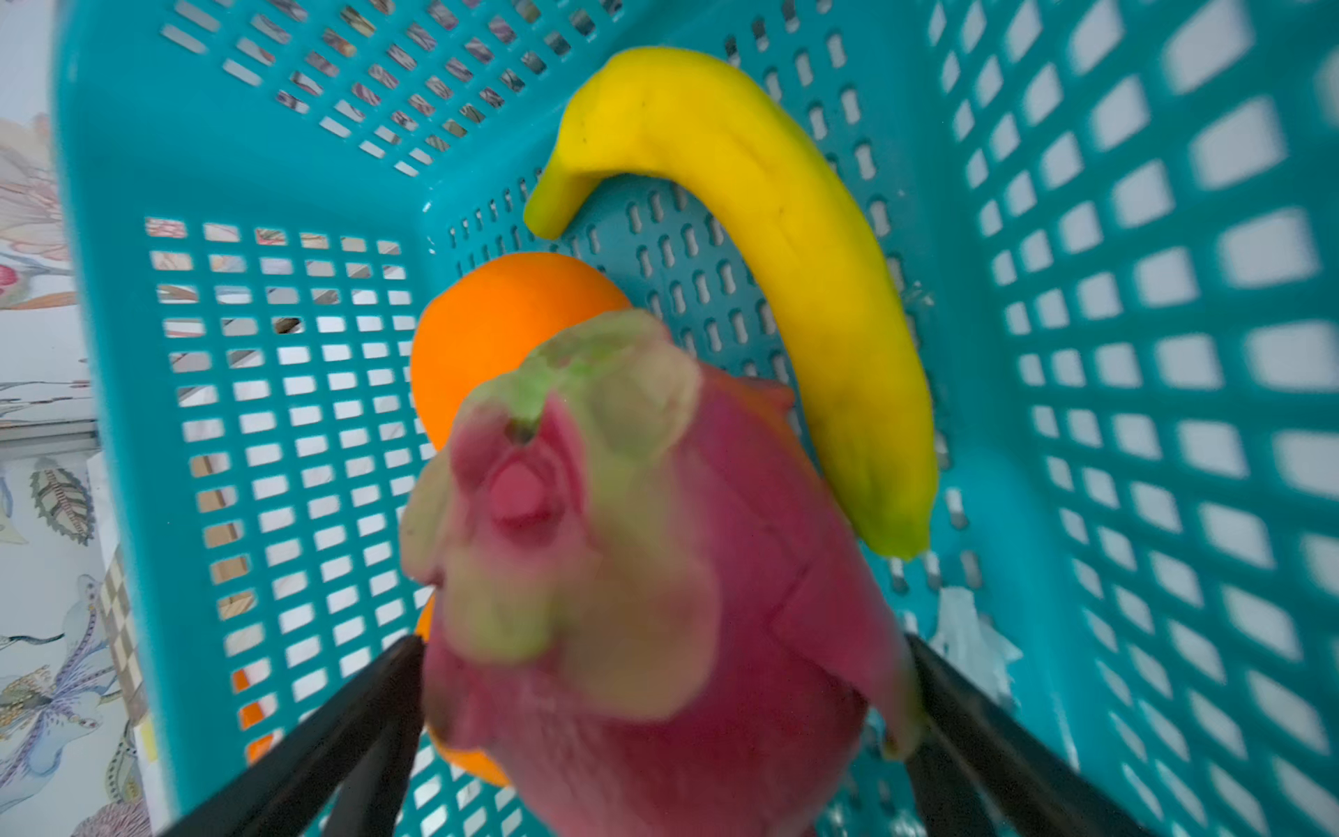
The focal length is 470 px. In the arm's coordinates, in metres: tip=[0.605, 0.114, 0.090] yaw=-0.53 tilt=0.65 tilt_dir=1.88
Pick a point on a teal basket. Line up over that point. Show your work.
Teal basket: pixel (1085, 158)
Going straight down, the gripper lands at: (647, 663)
Gap right in the picture ≈ 0.070 m
Gap up in the picture ≈ 0.088 m
Picture right, in the arm's axes = (cos(yaw), sin(yaw)) = (cos(-0.53), sin(-0.53)) = (0.863, -0.506)
Picture up, in the arm's axes = (-sin(yaw), cos(yaw)) = (0.506, 0.863)
Move = gap right * picture right + gap up * picture up = 0.070 * (0.863, -0.506) + 0.088 * (0.506, 0.863) = (0.105, 0.041) m
New position = tip + move = (0.605, 0.114) + (0.105, 0.041) = (0.710, 0.155) m
Length of the move = sqrt(0.105^2 + 0.041^2) = 0.113 m
Lined up already (within 0.02 m)? 0.113 >= 0.02, so no
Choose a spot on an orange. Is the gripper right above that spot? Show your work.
Orange: pixel (527, 294)
Going straight down, the gripper lands at: (647, 663)
Gap right in the picture ≈ -0.048 m
Gap up in the picture ≈ 0.075 m
Picture right, in the arm's axes = (cos(yaw), sin(yaw)) = (cos(-0.53), sin(-0.53)) = (0.863, -0.506)
Picture up, in the arm's axes = (-sin(yaw), cos(yaw)) = (0.506, 0.863)
Move = gap right * picture right + gap up * picture up = -0.048 * (0.863, -0.506) + 0.075 * (0.506, 0.863) = (-0.003, 0.089) m
New position = tip + move = (0.605, 0.114) + (-0.003, 0.089) = (0.602, 0.203) m
Length of the move = sqrt((-0.003)^2 + 0.089^2) = 0.089 m
Lined up (within 0.02 m)? 0.089 >= 0.02, so no
